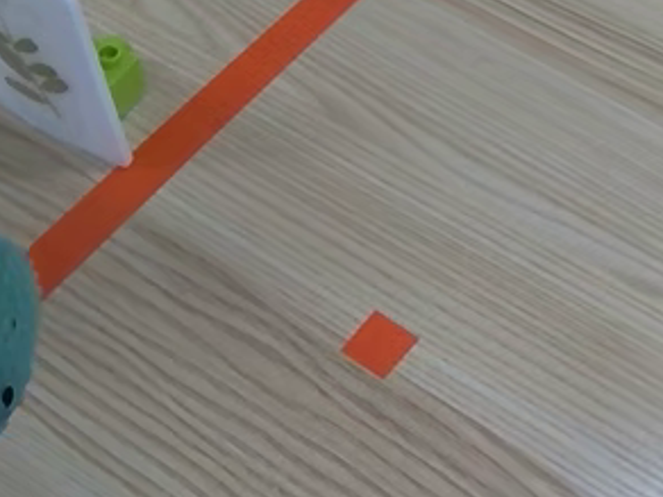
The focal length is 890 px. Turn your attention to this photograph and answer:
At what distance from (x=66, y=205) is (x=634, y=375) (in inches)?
8.55

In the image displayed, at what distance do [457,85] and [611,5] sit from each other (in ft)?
0.292

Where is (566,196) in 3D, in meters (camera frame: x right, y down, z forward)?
(0.093, -0.021, 0.342)

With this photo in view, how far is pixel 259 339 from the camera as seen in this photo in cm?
31.7

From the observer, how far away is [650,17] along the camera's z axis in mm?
390

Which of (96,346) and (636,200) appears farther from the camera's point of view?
(636,200)

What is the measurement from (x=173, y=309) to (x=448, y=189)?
0.366 ft

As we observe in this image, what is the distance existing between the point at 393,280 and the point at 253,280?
0.050 metres

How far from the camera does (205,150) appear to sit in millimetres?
360

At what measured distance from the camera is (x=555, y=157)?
352 millimetres

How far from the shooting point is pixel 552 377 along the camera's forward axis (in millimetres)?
304

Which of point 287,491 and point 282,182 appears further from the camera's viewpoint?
point 282,182

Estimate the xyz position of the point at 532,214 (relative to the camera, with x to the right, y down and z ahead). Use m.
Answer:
(0.078, -0.013, 0.339)

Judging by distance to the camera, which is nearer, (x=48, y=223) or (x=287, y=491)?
(x=287, y=491)

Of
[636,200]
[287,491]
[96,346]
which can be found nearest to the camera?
[287,491]

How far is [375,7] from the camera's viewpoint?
1.302 ft

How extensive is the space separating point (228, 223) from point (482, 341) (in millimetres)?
104

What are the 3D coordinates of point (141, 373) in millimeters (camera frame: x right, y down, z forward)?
(-62, 42, 313)

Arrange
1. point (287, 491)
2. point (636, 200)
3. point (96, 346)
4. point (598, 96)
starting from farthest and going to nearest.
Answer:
point (598, 96)
point (636, 200)
point (96, 346)
point (287, 491)

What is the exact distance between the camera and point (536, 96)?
0.368m

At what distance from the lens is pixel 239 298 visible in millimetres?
326

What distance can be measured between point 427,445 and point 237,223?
4.35 inches

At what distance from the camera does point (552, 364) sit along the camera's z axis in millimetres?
307
